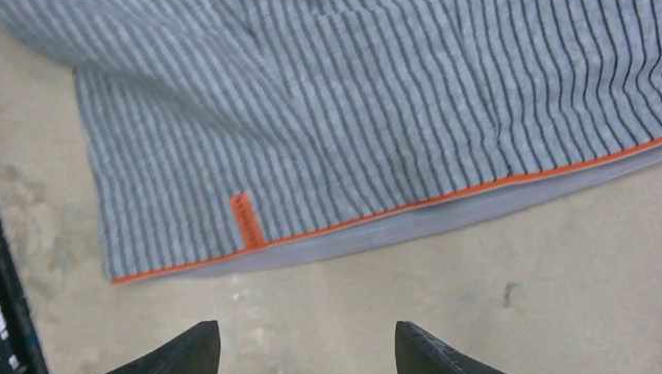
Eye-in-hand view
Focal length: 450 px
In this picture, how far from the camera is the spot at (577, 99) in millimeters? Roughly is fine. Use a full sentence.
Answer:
The spot at (577, 99) appears at a camera distance of 225 millimetres.
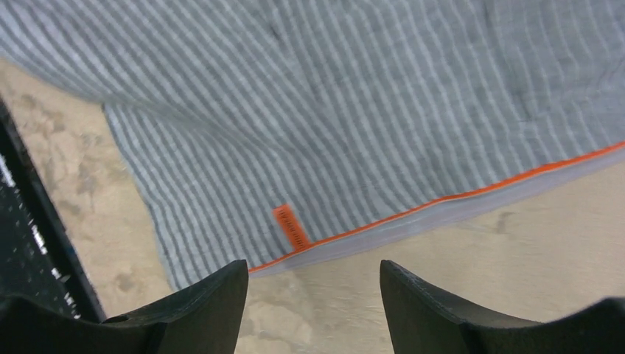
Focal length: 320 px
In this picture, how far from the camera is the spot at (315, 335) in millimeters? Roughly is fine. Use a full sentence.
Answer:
The spot at (315, 335) appears at a camera distance of 201 millimetres.
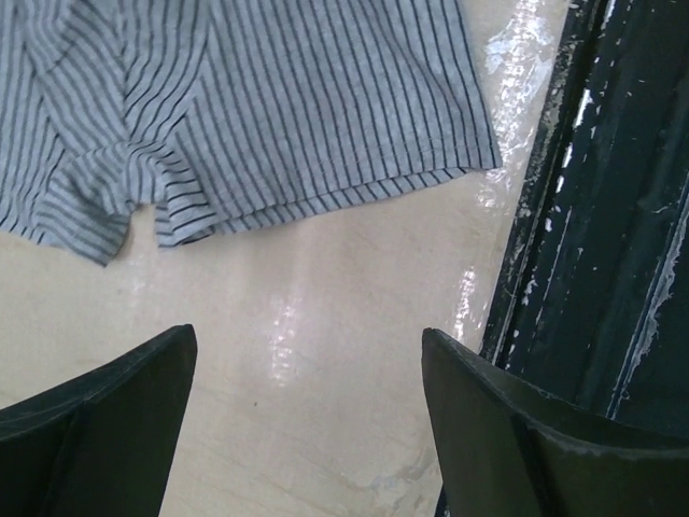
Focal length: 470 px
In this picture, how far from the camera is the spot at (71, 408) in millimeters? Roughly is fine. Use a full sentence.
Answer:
The spot at (71, 408) appears at a camera distance of 80 millimetres.
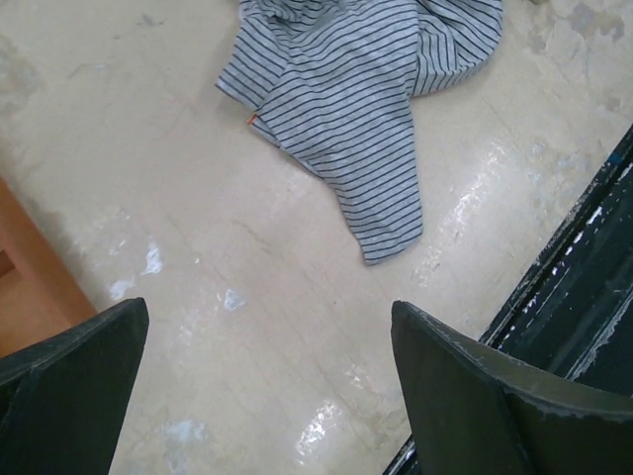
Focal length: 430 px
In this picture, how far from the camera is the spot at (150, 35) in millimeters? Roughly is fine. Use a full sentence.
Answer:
The spot at (150, 35) appears at a camera distance of 334 millimetres.
